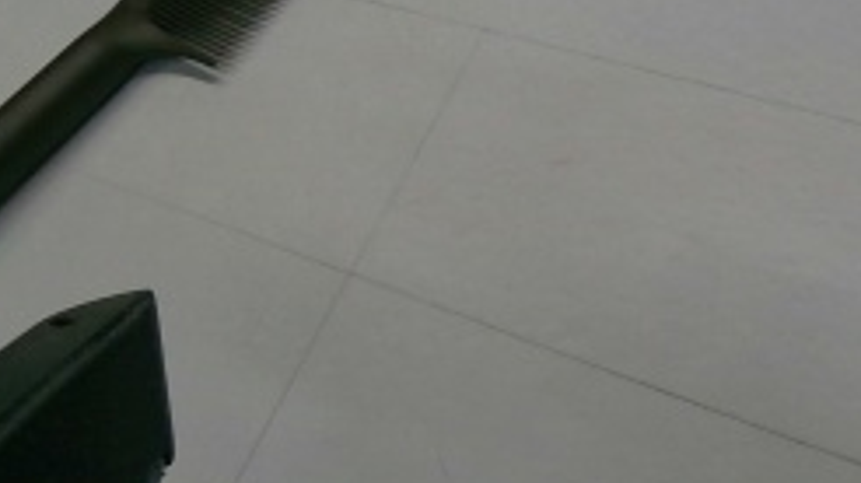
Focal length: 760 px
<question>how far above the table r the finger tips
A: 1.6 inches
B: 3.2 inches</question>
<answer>B: 3.2 inches</answer>
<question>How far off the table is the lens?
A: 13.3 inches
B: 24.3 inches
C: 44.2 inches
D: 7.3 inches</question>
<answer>D: 7.3 inches</answer>
